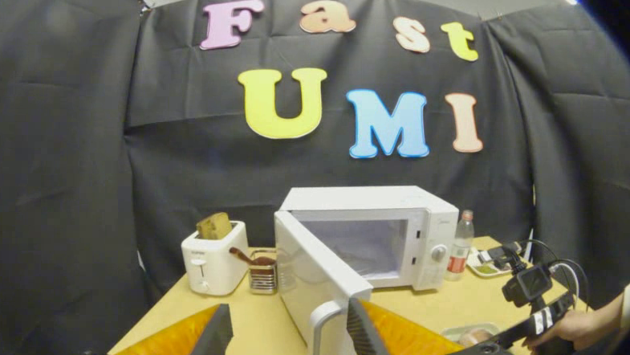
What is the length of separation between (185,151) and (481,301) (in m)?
1.182

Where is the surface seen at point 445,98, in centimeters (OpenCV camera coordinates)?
(64.6, -44.7, 108.9)

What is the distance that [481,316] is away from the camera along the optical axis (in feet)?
1.455

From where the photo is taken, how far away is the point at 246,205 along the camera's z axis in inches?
39.54

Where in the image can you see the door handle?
(323,333)

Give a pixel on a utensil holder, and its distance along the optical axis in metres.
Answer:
[262, 275], 0.617 metres

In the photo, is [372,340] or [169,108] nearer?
[372,340]

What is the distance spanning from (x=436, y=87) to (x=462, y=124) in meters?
0.240

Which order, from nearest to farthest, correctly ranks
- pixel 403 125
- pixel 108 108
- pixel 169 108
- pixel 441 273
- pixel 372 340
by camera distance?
1. pixel 372 340
2. pixel 441 273
3. pixel 108 108
4. pixel 169 108
5. pixel 403 125

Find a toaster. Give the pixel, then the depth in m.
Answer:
(211,257), 0.565 m

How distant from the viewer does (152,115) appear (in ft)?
2.904

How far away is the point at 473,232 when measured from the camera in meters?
0.639

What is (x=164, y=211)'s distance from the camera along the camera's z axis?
933mm

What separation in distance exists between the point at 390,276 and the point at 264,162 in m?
0.677

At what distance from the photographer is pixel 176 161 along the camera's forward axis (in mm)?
927

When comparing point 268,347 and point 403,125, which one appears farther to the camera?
point 403,125

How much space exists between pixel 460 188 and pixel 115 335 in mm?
1670

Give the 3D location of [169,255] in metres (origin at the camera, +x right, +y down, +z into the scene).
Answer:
(-0.639, 0.384, 0.952)

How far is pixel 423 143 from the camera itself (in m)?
1.098

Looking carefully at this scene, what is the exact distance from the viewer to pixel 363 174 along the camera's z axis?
108.3 cm
